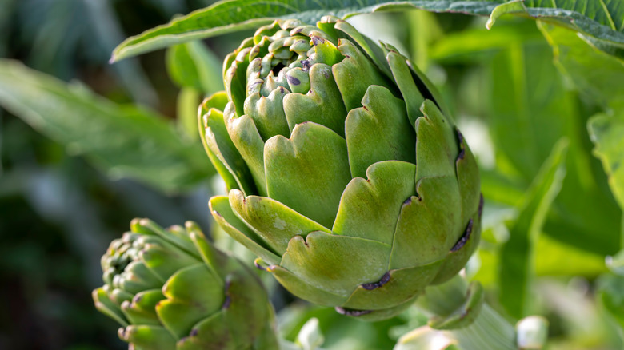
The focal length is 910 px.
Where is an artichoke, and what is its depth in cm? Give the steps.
Location: (341, 168)
Edge pixels: (247, 38), (425, 285)
Apparent span = sqrt((425 - 247)^2 + (285 - 38)^2) = 304 px
Actual span ≈ 10.4 cm
Distance from the camera = focal length * actual span / apparent span = 910 * 10.4 / 304 = 31.1 cm
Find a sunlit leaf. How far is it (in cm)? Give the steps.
Location: (529, 235)
Edge pixels: (506, 310), (561, 141)
Apparent span = sqrt((561 - 506)^2 + (310 - 141)^2) = 178 px
Actual span ≈ 8.3 cm
Distance from the camera = focal length * actual span / apparent span = 910 * 8.3 / 178 = 42.4 cm
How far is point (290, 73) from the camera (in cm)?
31.5
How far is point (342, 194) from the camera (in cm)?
31.0
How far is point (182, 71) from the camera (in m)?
0.53
